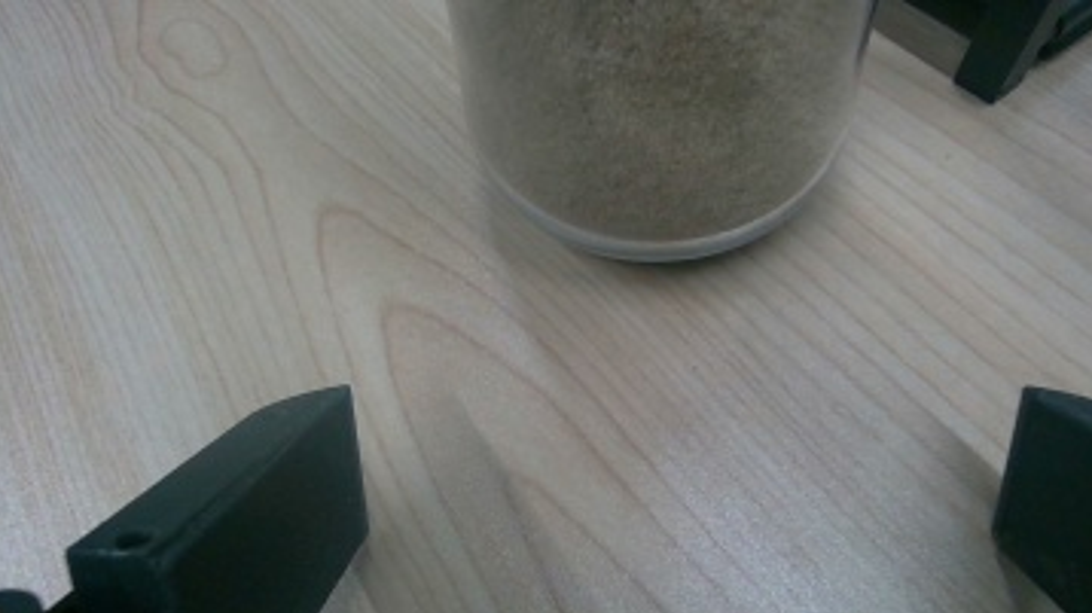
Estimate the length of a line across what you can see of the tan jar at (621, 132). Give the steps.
Real size: about 7.3 cm
Opposite edges: (471, 132), (843, 132)
Size in pixels = 843 - 471 = 372 px
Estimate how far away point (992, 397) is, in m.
0.126
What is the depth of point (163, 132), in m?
0.170
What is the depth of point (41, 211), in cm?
15.8
